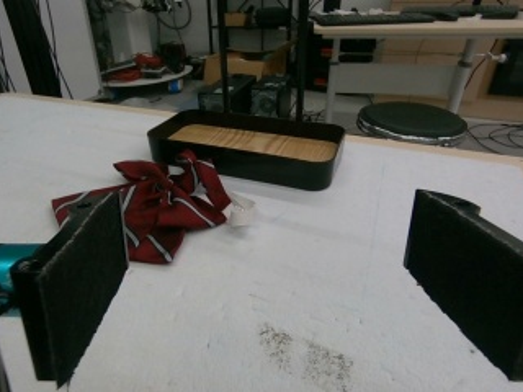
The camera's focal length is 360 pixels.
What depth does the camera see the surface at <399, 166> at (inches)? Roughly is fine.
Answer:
From where the picture was taken, the surface at <399, 166> is about 15 in away.
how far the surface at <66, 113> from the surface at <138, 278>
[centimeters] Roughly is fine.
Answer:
The surface at <66, 113> and the surface at <138, 278> sit about 41 cm from each other.
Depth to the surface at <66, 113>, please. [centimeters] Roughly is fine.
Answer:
The range from the camera to the surface at <66, 113> is 53 cm.
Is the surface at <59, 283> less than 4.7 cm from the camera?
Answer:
no
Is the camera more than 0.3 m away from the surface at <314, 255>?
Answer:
no
